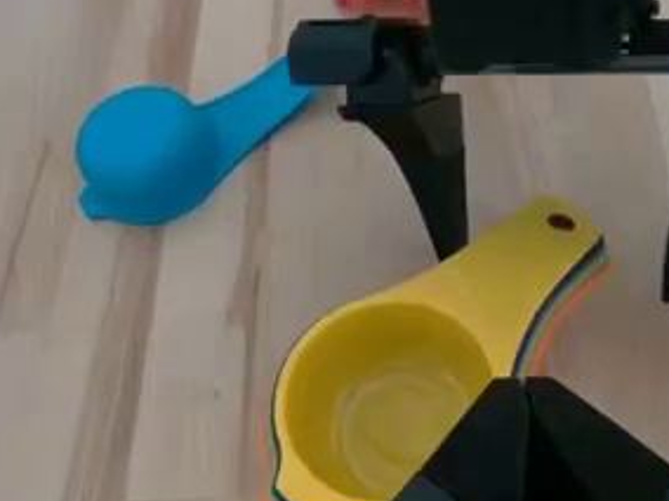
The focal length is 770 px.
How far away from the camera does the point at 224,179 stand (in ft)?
1.23

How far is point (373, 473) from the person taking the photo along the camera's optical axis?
0.786 ft

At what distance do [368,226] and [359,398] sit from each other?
10.7 cm

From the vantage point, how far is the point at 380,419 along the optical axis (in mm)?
249

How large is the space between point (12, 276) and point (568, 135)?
0.863 ft

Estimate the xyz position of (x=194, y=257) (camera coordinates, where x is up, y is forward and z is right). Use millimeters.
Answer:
(-4, 354, -61)

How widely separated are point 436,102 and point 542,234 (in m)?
0.06

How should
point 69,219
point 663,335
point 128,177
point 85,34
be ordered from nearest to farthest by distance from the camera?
1. point 663,335
2. point 128,177
3. point 69,219
4. point 85,34

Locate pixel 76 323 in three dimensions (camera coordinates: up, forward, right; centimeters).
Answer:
(-3.2, 34.9, -11.0)

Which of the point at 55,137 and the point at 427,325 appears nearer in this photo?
the point at 427,325

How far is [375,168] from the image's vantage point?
360mm

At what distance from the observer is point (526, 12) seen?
18.5 cm

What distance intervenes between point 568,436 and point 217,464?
23.9cm

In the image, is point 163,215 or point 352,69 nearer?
point 352,69

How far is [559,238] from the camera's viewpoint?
0.26 meters

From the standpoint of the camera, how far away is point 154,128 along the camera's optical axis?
1.170 feet

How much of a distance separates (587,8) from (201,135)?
0.22 meters

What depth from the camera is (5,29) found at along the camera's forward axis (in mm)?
468

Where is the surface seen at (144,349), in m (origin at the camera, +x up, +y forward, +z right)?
(-0.042, 0.334, -0.078)

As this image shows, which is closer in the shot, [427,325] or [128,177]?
[427,325]

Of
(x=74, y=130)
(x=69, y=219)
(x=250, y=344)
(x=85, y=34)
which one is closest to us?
(x=250, y=344)

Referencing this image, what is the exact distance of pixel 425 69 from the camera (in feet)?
0.86

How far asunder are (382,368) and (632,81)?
0.665 ft
